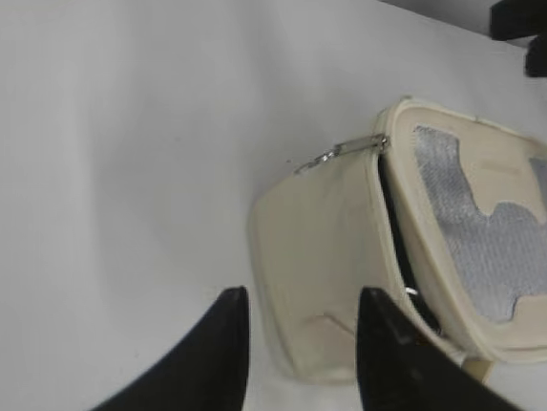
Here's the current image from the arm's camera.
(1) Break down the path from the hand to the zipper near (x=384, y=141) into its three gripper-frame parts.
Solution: 1.8 inches right; 0.5 inches up; 5.7 inches forward
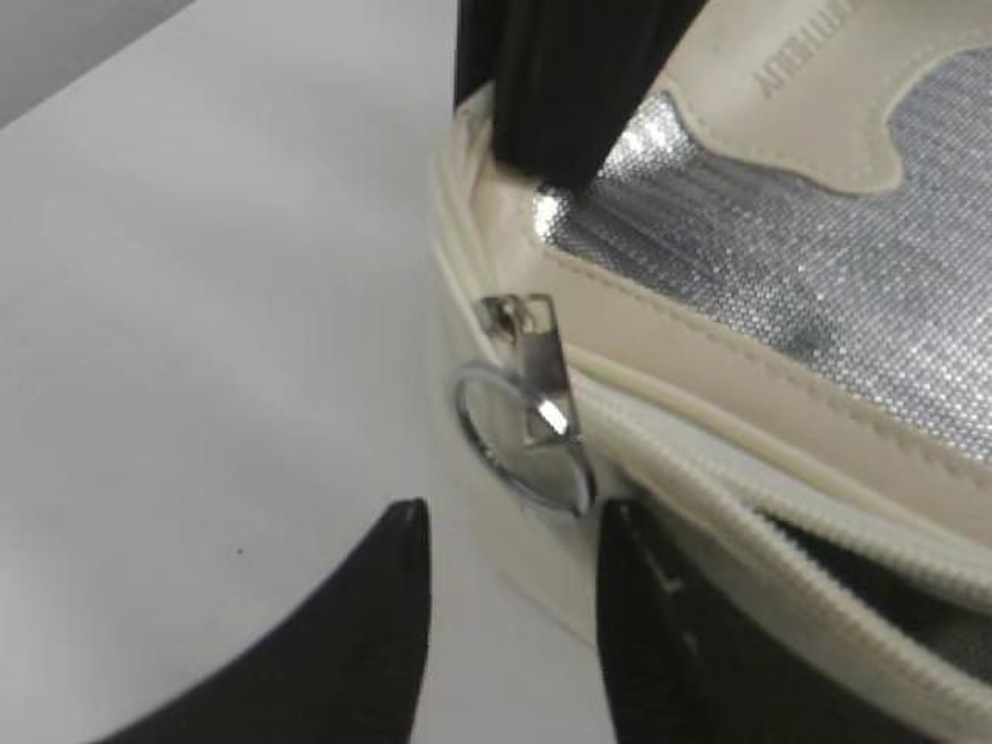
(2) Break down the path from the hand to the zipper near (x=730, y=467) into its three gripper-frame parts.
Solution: 1.2 inches right; 0.8 inches up; 0.1 inches back
